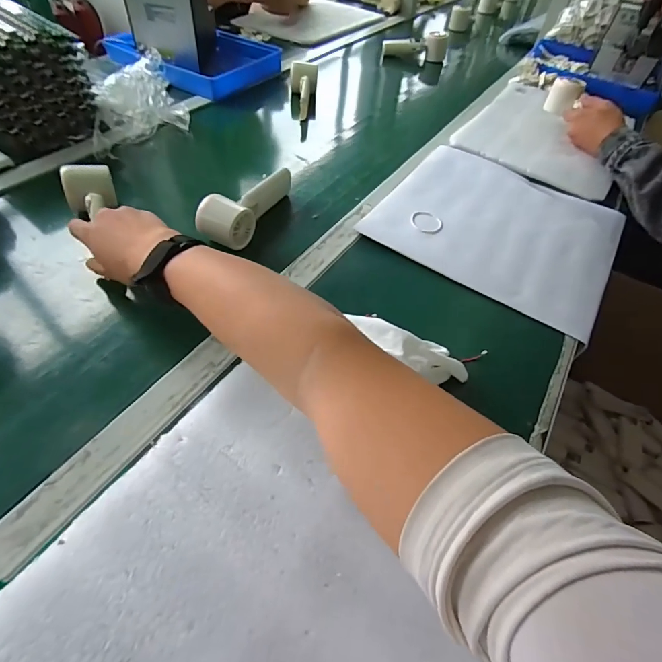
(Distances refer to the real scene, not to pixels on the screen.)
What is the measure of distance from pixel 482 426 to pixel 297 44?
47.81 inches

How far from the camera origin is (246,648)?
229 millimetres

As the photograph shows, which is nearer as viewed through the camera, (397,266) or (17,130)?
(397,266)

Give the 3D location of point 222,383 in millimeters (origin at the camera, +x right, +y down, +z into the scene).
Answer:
(-98, 48, 342)

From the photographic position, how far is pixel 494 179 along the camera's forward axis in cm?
61.6

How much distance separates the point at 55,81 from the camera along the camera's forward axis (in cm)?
58.9

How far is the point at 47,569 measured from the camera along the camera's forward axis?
244 millimetres

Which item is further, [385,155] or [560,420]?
[385,155]

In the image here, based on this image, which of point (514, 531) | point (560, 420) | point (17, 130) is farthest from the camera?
point (560, 420)

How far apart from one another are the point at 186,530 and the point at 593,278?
0.556 metres

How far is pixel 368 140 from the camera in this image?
1.167 meters

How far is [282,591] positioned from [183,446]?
12.8 cm

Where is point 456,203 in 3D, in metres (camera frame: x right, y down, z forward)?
(0.187, -0.190, 0.567)

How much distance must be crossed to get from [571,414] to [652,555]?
80.4 cm

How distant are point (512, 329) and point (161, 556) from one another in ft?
1.383

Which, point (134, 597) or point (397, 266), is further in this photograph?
point (397, 266)

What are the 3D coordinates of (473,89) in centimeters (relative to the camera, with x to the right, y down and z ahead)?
(43.0, -72.7, 114.2)

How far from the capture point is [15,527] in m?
0.286

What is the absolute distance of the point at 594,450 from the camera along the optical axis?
770 millimetres

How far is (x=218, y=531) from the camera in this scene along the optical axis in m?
0.265

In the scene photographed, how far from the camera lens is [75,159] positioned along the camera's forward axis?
2.034ft

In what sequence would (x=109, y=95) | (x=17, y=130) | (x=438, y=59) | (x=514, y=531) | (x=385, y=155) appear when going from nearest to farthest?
1. (x=514, y=531)
2. (x=17, y=130)
3. (x=109, y=95)
4. (x=438, y=59)
5. (x=385, y=155)

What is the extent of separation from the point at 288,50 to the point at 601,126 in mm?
813
